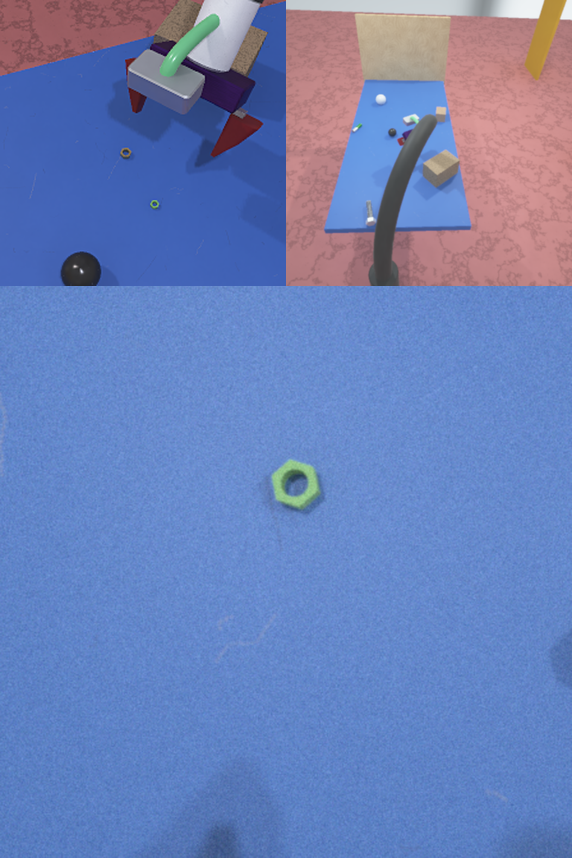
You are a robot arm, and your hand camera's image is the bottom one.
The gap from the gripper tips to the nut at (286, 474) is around 10 centimeters.
